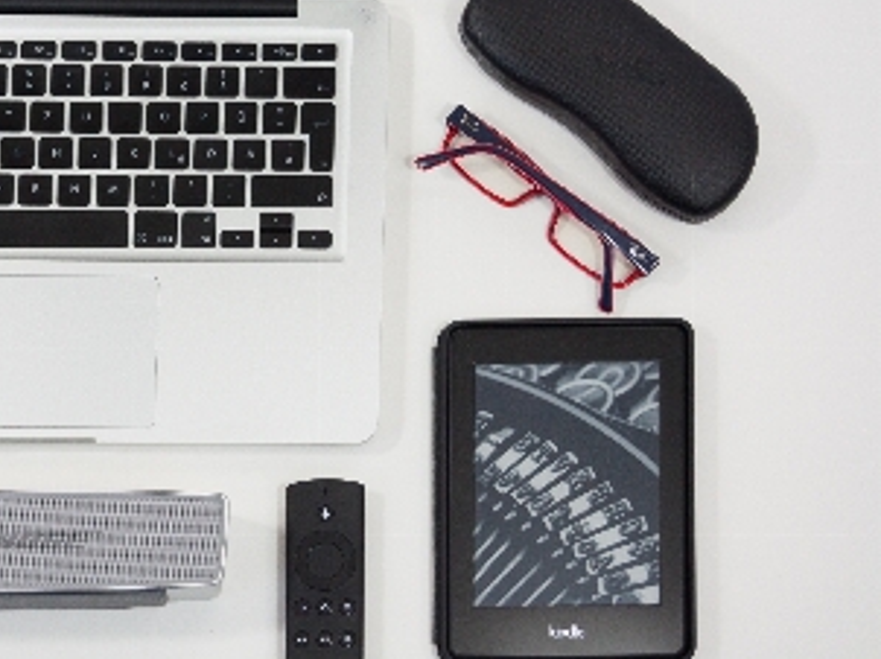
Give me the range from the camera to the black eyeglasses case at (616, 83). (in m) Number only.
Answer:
1.21
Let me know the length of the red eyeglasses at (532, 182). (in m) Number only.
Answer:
0.12
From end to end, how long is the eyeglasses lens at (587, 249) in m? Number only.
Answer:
0.05
